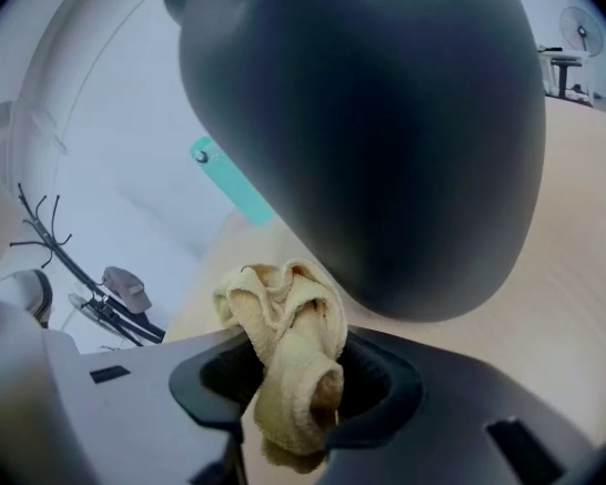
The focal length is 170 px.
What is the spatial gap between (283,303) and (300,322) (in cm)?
1.4

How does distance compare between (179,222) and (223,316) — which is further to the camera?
(179,222)

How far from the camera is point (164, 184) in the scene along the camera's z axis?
82.2cm

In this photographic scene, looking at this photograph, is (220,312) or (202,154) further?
(202,154)

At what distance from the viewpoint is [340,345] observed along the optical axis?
8.0cm

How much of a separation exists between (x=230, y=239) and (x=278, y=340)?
50.7 centimetres

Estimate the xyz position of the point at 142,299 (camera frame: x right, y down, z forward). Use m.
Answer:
(-0.804, 0.290, 0.632)

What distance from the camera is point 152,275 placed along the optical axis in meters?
1.175

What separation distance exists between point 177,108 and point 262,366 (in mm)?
1135

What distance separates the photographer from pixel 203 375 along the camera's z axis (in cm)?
4.8

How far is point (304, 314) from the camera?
8.6 cm

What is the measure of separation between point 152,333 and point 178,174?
0.900m

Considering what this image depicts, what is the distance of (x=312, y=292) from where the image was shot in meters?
0.086

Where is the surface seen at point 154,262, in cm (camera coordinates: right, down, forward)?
(-120.7, 16.8, 110.8)

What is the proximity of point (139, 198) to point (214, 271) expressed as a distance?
0.989 metres

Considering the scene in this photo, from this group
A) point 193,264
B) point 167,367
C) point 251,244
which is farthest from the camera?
point 193,264

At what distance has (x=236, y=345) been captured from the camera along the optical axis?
0.069 meters

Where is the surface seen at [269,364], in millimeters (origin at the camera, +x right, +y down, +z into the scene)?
(-18, 65, 79)

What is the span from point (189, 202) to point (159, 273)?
2.572ft

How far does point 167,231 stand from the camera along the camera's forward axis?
0.986 meters

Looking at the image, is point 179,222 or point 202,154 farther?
point 179,222

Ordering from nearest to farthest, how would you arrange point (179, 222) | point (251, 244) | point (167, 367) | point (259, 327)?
1. point (167, 367)
2. point (259, 327)
3. point (251, 244)
4. point (179, 222)

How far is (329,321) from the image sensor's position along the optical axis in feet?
0.277
